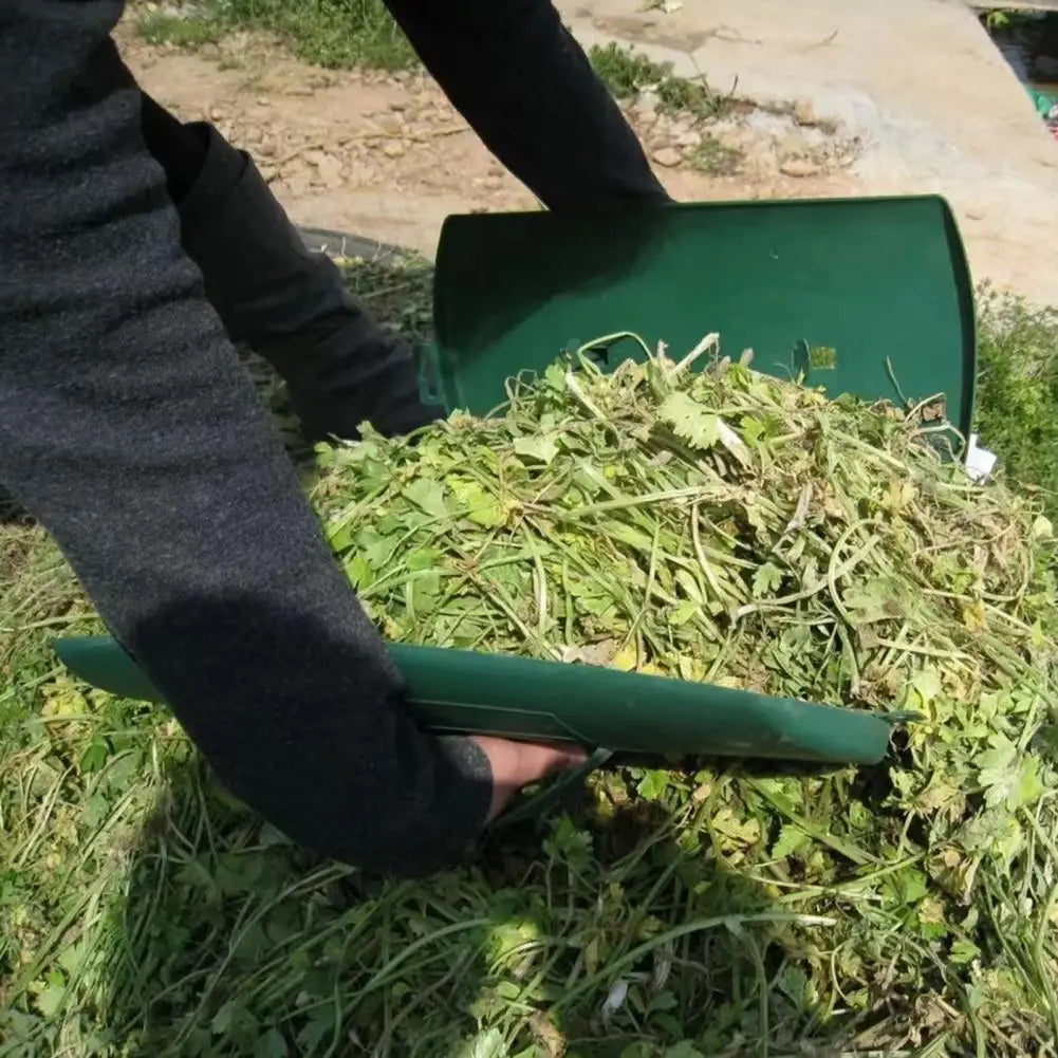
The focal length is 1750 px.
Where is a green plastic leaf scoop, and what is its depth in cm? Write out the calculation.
Location: (577, 706)
Edges: (56, 649), (888, 738)
Apparent span = √((888 − 56)² + (738 − 649)²) = 837 px
Physical span ≈ 48.0 cm
Depth = focal length × physical span / apparent span = 1750 × 48.0 / 837 = 100.4 cm
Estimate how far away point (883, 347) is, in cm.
141.1
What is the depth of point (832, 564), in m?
1.178
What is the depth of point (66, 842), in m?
1.275
